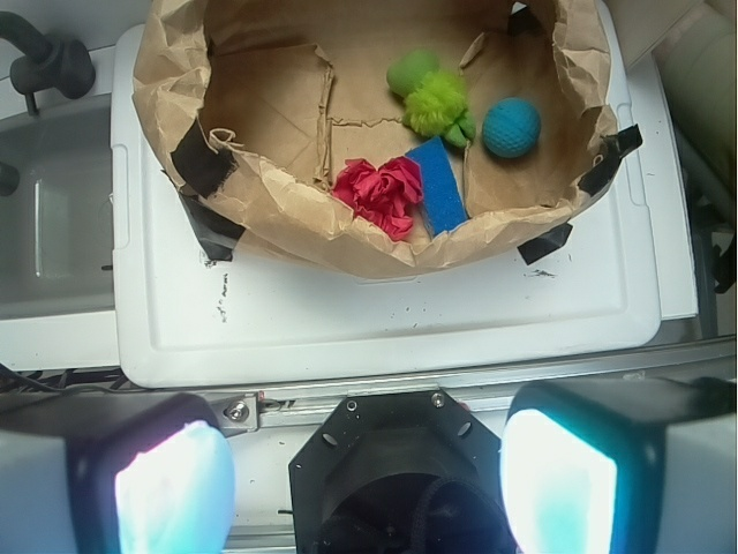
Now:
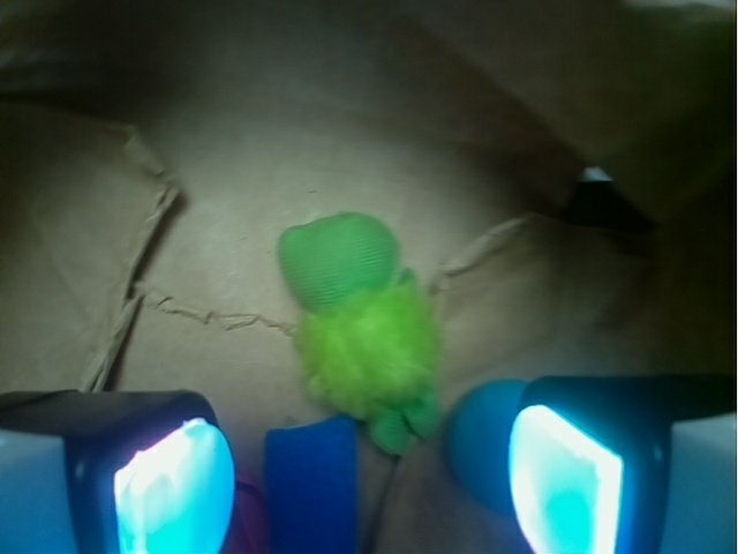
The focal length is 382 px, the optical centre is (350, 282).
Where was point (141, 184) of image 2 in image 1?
[315, 73]
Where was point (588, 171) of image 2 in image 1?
[514, 6]
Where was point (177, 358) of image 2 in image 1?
[353, 143]
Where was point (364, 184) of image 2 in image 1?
[412, 47]
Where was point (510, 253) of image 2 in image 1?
[487, 57]
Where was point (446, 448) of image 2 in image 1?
[485, 146]
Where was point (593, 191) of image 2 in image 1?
[517, 17]
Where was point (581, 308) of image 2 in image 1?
[528, 70]
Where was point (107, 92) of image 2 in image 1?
[288, 39]
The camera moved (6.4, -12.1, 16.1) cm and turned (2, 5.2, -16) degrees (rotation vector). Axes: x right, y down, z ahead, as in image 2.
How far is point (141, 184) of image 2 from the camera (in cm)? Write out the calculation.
In image 1: (315, 73)
Lens distortion: small
Without the rotation = (315, 73) rotated by (-2, -5.2, 16) degrees = (338, 83)
Shift in x = 338 - 141 = 197 px
Pixels from centre = 338 - 350 = -12 px
Depth = (focal length × move right - pixels from centre × move ahead) / shift = (382 × 6.4 - (-12) × 16.1) / 197 = (2444.8 - (-193.2)) / 197 = 2638 / 197 = 13.4 cm
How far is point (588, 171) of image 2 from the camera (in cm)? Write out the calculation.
In image 1: (514, 6)
Lens distortion: too large to triangulate
Estimated depth ≈ 13.2 cm
